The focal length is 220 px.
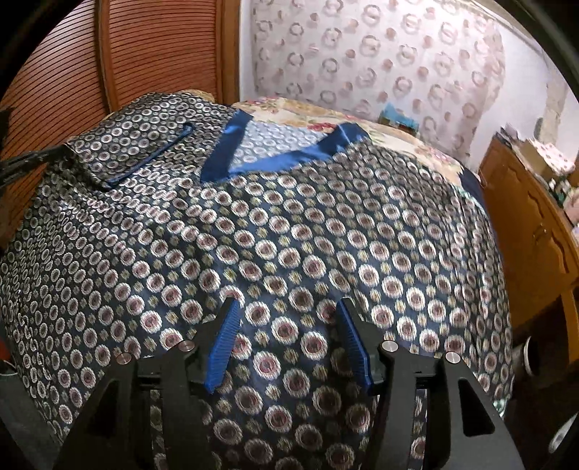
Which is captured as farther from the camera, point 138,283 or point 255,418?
point 138,283

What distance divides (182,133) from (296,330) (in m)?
0.33

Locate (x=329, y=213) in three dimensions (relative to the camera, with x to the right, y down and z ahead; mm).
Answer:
(36, -30, 193)

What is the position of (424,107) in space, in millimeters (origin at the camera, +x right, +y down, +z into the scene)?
(1108, -1146, 1338)

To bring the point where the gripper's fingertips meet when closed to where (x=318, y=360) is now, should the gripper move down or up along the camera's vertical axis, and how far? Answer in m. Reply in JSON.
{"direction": "down", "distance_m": 0.024}

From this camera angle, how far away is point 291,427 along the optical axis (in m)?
0.09

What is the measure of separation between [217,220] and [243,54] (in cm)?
230.8

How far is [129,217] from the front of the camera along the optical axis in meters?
0.18

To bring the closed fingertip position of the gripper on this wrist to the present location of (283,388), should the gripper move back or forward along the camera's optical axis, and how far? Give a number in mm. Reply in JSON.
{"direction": "back", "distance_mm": 27}

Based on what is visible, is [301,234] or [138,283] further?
[301,234]

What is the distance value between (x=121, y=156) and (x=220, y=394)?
1.076ft

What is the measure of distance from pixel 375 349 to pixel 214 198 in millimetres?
173

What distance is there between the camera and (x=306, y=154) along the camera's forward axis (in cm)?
26.4

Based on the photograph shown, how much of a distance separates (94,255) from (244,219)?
0.457ft

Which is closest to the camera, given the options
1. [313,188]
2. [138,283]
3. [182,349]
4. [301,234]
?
[182,349]

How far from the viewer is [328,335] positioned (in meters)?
0.12

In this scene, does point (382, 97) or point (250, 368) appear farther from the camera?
point (382, 97)

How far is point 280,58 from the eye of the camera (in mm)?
1537

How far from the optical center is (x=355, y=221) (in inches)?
7.42

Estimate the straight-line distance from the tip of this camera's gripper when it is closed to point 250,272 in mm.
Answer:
39

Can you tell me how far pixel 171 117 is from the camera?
0.29m

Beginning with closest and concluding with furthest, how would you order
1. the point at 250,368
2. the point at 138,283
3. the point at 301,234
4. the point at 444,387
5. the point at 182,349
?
1. the point at 444,387
2. the point at 182,349
3. the point at 250,368
4. the point at 138,283
5. the point at 301,234

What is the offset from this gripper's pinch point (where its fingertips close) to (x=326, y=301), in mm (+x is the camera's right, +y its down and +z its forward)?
(23, -4, 9)

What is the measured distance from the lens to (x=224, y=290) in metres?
0.14

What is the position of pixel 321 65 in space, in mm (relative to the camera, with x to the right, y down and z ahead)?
(289, -1560, 1467)

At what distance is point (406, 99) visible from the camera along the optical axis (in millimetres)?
1378

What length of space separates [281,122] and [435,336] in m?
1.13
